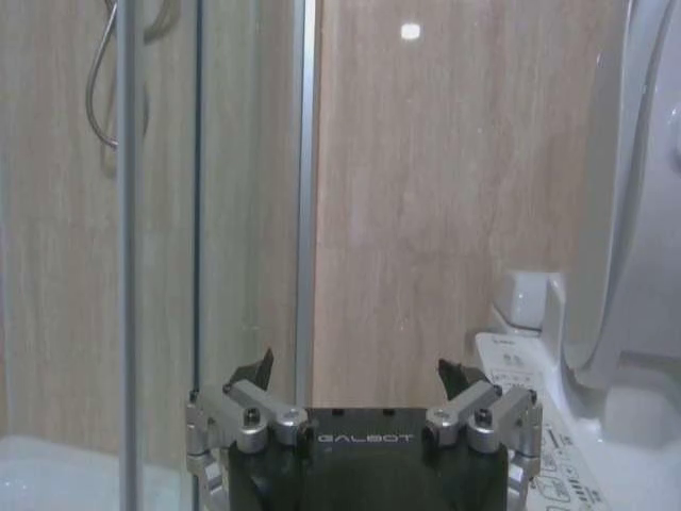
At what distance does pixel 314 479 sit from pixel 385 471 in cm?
2.3

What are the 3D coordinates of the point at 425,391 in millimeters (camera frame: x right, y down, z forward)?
(166, 201, 710)

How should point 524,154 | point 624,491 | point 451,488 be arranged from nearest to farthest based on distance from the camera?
point 451,488 < point 624,491 < point 524,154

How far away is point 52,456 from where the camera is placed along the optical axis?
2.862 ft

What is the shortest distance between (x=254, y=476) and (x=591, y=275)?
389 mm

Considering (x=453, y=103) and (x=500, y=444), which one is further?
(x=453, y=103)

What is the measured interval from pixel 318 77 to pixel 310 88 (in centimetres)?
5.2

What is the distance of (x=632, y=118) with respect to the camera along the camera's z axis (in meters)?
0.362

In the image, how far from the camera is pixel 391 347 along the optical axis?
72.6 centimetres

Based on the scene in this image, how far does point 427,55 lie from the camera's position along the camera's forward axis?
728mm

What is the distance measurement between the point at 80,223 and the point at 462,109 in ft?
3.061

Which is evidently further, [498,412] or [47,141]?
[47,141]

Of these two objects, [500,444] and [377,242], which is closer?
[500,444]

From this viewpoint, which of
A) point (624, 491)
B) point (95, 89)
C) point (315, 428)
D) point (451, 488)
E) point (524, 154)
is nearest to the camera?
point (451, 488)

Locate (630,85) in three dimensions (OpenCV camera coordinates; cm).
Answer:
(30.3, -13.8, 36.5)

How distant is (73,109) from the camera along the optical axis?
2.868 feet

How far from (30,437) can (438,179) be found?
44.67 inches

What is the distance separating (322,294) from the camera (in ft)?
2.485

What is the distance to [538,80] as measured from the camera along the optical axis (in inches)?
26.94

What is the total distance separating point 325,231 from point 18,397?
2.906ft

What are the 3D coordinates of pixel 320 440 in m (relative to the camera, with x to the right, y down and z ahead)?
(-0.008, 0.048, 0.125)

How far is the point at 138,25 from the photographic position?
31.4cm

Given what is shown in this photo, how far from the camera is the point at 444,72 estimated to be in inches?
28.33
